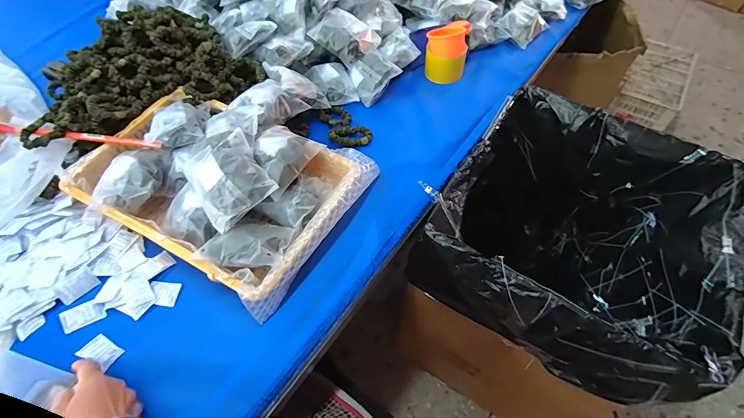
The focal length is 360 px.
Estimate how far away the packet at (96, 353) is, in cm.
46.2
